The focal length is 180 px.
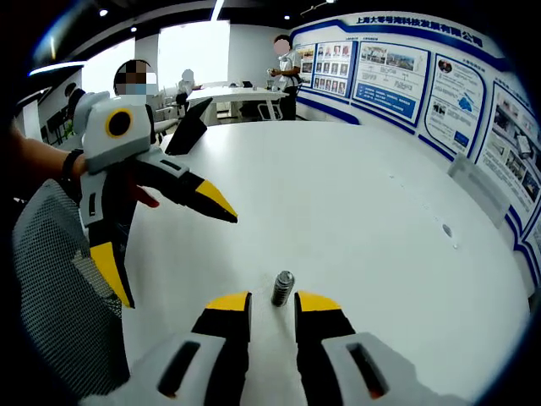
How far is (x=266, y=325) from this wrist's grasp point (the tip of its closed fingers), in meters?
0.058

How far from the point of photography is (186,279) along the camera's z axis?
0.176 meters

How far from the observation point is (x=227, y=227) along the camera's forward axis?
0.240 m

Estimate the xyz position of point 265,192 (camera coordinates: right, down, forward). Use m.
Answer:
(-0.015, -0.029, 0.305)

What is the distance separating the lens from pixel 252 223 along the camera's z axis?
249mm

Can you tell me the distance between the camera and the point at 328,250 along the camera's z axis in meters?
0.222

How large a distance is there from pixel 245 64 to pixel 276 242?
4.649 m

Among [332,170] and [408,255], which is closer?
[408,255]

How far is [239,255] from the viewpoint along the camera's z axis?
0.686ft

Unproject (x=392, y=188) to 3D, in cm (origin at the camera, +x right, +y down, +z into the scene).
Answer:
(28.8, -5.1, 36.2)

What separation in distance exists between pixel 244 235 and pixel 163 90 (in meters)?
4.607

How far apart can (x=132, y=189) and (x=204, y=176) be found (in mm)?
179

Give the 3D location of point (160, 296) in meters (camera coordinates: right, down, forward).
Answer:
(-0.128, 0.098, 0.153)

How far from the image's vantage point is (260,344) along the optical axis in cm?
13.3

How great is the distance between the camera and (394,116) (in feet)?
5.487

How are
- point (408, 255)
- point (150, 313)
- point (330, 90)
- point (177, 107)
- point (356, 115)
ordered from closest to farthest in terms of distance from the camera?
point (150, 313)
point (408, 255)
point (356, 115)
point (330, 90)
point (177, 107)

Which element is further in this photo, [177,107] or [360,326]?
[177,107]

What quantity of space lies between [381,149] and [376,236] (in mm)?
503

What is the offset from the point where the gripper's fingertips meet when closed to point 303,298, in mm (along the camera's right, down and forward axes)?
(13, -10, -32)

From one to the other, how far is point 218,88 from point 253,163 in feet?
10.290

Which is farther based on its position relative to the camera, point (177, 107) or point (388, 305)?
point (177, 107)

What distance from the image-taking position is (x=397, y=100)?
1519 mm

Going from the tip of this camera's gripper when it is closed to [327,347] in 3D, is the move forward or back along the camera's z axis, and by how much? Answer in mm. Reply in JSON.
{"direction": "back", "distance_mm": 77}

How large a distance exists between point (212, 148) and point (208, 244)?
31.6 cm

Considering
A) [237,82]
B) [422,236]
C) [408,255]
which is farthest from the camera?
[237,82]

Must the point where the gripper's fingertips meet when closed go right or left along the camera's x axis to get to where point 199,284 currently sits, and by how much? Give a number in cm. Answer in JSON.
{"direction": "left", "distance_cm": 8.6}

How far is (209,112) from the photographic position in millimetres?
1773
